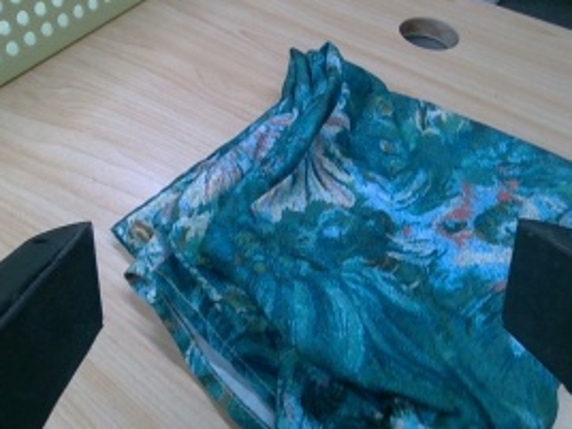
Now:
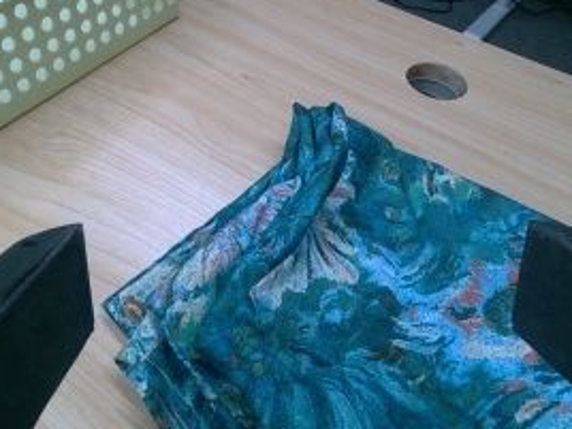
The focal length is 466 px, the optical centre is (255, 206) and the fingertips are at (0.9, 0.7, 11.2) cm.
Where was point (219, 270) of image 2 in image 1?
[221, 190]
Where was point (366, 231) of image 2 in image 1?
[361, 161]
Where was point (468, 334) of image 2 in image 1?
[459, 245]
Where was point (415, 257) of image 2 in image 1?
[408, 183]
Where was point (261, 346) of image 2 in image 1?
[263, 250]
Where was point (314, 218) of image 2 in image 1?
[311, 144]
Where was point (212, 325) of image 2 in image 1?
[216, 231]
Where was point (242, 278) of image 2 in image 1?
[243, 192]
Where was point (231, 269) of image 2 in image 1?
[233, 187]
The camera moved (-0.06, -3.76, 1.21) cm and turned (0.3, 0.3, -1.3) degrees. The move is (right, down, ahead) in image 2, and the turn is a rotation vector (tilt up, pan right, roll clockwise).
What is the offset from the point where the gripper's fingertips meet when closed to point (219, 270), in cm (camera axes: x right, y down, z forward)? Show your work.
Same point in image 1: (221, 190)
Lens distortion: small
Without the rotation = (221, 190) rotated by (-0.3, -0.3, 1.3) degrees = (219, 192)
Shift in y = 192 - 270 = -78 px
Pixels from centre = 192 - 206 = -14 px
Depth = (focal length × move down - pixels from centre × move ahead) / shift = (466 × (-3.76) - (-14) × 1.21) / (-78) = (-1752.16 - (-16.94)) / (-78) = -1735.22 / (-78) = 22.2 cm
Right of the camera = (x - centre x) × depth / focal length = (219 - 255) × 22.2 / 466 = -1.7 cm
Down from the camera = (y - centre y) × depth / focal length = (270 - 206) × 22.2 / 466 = 3.0 cm
Offset = (right, down, depth) - fingertips = (-1.7, 3.0, 22.2) - (0.9, 0.7, 11.2) = (-2.6, 2.3, 11.0) cm
If I closed now, would that point be between the fingertips? no
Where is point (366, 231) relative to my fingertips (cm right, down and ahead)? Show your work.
Same point in image 1: (361, 161)
Lens distortion: small
Without the rotation = (361, 161) rotated by (-0.3, -0.3, 1.3) degrees = (359, 166)
Shift in y = 166 - 231 = -65 px
Pixels from centre = 166 - 206 = -40 px
Depth = (focal length × move down - pixels from centre × move ahead) / shift = (466 × (-3.76) - (-40) × 1.21) / (-65) = (-1752.16 - (-48.4)) / (-65) = -1703.76 / (-65) = 26.2 cm
Right of the camera = (x - centre x) × depth / focal length = (366 - 255) × 26.2 / 466 = 6.2 cm
Down from the camera = (y - centre y) × depth / focal length = (231 - 206) × 26.2 / 466 = 1.4 cm
Offset = (right, down, depth) - fingertips = (6.2, 1.4, 26.2) - (0.9, 0.7, 11.2) = (5.3, 0.7, 15.0) cm
If I closed now, would that point be between the fingertips? no
